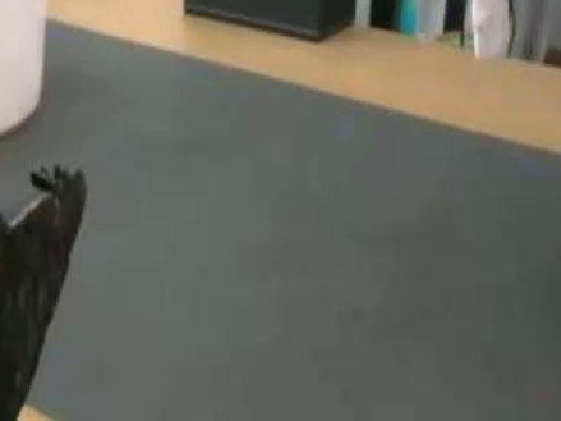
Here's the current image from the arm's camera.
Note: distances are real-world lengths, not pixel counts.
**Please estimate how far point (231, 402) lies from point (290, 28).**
Just about 53.7 centimetres.

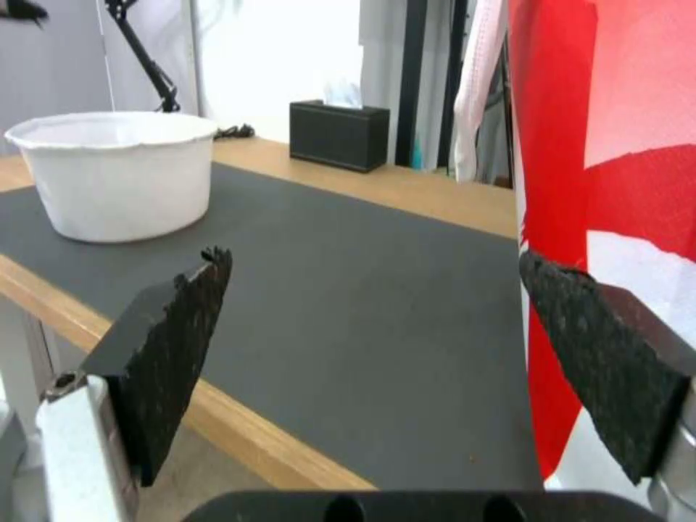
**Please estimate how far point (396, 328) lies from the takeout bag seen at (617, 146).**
Just about 21.5 centimetres.

